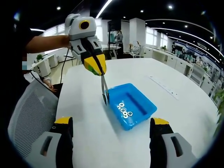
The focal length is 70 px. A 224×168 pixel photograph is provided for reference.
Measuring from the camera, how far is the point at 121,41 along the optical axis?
187.0 cm

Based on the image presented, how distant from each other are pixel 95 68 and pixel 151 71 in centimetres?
57.5

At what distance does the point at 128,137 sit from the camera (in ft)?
0.575

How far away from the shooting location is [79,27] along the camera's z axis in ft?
0.416

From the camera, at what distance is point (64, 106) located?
10.45 inches

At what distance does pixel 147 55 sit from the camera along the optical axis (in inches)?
113.52

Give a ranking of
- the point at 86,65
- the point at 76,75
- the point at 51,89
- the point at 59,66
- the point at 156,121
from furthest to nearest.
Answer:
the point at 59,66, the point at 51,89, the point at 76,75, the point at 86,65, the point at 156,121

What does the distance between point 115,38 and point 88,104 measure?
6.482ft

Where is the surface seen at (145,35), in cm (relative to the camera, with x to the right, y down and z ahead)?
(227.8, -339.6, 378.9)

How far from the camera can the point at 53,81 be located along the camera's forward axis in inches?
72.54

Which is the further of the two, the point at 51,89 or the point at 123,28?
the point at 123,28

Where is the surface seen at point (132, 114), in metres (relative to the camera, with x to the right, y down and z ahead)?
(0.070, 0.103, 0.242)

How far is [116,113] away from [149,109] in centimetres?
12.0

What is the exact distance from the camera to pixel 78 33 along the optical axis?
0.142m

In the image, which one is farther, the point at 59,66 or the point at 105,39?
the point at 105,39

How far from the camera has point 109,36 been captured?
5.220ft

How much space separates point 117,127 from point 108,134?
0.123ft

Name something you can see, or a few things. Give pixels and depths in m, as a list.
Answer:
- blue container [147,102]: 0.238 m
- washers [123,108]: 0.267 m
